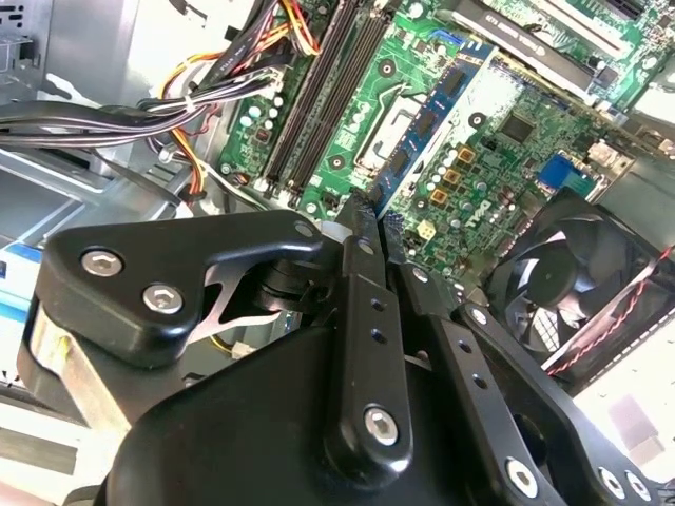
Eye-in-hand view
How much distance lies between the surface at x=534, y=78 and the surface at x=145, y=100, point to point? No need to be exact. Tell me briefly.
Looks like 21 cm.
How much distance lies between the surface at x=499, y=108 and the surface at x=615, y=212, point to point? No need to be exact. Tell me briefly.
Looks like 10 cm.
How much distance lies between the surface at x=190, y=319 and the surface at x=429, y=354, point to point? No need to be exact. Tell me briefly.
Looks like 5 cm.
I need to know if the surface at x=615, y=212 is closer than 12 cm to the camera.
No
From the camera, how far is the surface at x=429, y=354? No need to be exact. Tell me briefly.
Approximately 9 cm.
Tell me the distance between the camera and the surface at x=499, y=108. No need to be exact. Tell me briefly.
Roughly 29 cm from the viewpoint.
